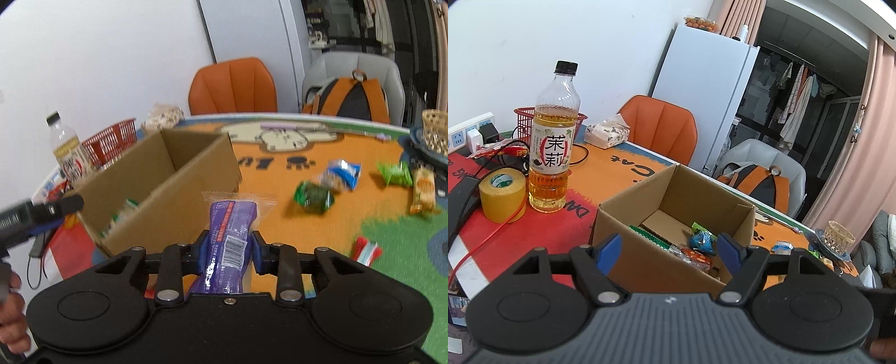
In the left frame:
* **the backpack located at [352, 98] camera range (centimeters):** 63.2
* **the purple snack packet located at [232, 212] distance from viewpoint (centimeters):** 14.2
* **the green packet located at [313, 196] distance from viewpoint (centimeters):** 24.3
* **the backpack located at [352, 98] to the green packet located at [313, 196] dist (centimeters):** 62.2
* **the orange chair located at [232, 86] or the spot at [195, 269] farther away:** orange chair located at [232, 86]
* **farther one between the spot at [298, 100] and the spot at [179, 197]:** spot at [298, 100]
